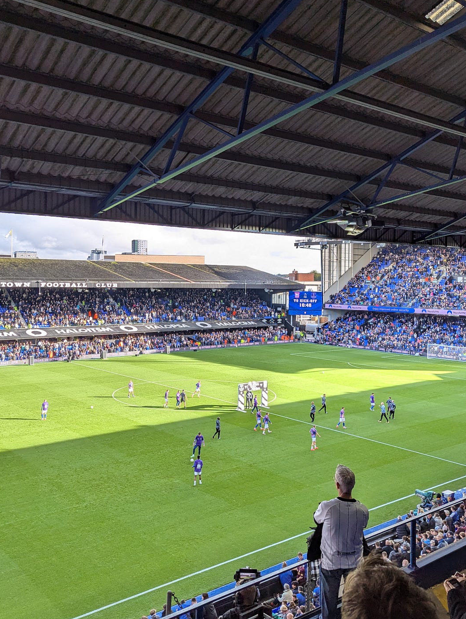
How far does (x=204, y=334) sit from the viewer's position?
64476mm

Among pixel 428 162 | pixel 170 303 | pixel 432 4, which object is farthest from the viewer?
pixel 170 303

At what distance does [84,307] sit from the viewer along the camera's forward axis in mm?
59939

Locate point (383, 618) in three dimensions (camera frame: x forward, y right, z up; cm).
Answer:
(200, 52, -107)

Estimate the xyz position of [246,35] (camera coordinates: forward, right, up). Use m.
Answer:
(9.53, 0.24, 4.82)

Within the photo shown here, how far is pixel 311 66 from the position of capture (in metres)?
10.8

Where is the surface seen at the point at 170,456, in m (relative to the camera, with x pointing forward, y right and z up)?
(22.63, -2.54, -5.89)

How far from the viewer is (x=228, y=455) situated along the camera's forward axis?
22922 millimetres

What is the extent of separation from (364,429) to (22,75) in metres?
23.2

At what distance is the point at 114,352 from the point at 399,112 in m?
47.8

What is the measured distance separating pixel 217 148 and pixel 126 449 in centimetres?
1569

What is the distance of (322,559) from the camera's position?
608 centimetres

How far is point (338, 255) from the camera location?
245 ft

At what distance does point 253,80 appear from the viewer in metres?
10.7

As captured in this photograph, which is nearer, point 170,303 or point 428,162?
point 428,162

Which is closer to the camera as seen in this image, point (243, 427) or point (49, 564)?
point (49, 564)

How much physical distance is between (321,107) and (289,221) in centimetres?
663

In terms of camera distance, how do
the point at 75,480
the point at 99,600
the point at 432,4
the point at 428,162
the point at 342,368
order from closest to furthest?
the point at 432,4
the point at 99,600
the point at 428,162
the point at 75,480
the point at 342,368

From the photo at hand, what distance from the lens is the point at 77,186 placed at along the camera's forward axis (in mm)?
13086

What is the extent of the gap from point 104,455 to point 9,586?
9626 mm

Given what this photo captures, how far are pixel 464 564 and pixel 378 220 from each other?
13958 millimetres

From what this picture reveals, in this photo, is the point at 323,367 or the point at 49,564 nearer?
the point at 49,564

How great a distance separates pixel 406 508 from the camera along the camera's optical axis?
58.4 ft
